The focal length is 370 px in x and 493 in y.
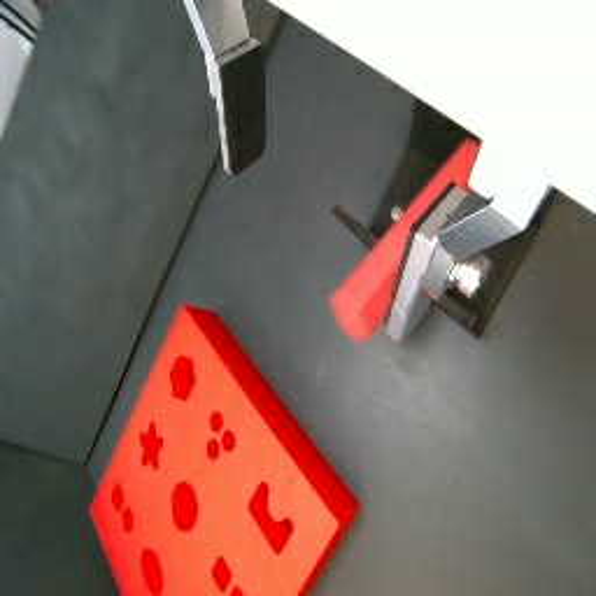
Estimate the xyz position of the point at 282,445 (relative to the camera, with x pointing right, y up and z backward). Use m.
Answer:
(-0.007, -0.094, -0.316)

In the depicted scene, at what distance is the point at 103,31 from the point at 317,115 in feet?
0.801

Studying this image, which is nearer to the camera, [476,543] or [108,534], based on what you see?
[476,543]

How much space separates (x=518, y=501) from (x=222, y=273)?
0.330 m

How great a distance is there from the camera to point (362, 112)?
365mm

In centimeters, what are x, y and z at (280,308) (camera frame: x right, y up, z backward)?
(-1.1, -0.6, -38.9)

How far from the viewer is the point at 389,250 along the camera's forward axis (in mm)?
240

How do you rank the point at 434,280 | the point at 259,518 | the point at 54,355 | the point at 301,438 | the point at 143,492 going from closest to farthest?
the point at 434,280
the point at 259,518
the point at 301,438
the point at 143,492
the point at 54,355

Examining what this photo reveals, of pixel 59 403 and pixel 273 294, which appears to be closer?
pixel 273 294

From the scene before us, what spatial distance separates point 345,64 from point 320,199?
110 mm

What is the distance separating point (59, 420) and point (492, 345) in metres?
0.530

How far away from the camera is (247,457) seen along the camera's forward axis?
330 mm

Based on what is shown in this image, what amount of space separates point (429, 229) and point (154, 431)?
1.255ft

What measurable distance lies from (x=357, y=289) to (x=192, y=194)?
0.970 feet

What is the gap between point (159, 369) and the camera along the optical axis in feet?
1.310

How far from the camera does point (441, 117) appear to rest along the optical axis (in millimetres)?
295

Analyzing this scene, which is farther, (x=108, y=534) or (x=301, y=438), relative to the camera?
(x=108, y=534)

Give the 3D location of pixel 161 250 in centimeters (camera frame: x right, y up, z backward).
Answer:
(-16.5, 4.8, -46.6)

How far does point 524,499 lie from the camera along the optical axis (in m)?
0.266

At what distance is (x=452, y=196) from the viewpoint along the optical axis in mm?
105

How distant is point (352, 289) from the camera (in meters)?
0.229

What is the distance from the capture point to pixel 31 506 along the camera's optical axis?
0.455m

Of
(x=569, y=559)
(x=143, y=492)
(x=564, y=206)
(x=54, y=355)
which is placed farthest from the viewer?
(x=54, y=355)
